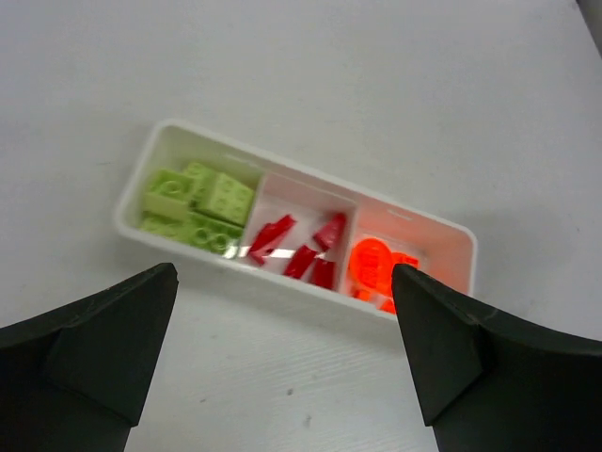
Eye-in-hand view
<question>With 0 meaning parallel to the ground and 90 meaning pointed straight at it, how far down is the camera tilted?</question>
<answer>67 deg</answer>
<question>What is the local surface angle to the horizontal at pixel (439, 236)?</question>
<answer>85 deg</answer>
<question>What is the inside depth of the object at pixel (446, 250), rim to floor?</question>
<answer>2.3 inches</answer>
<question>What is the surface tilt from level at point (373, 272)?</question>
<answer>6 deg</answer>
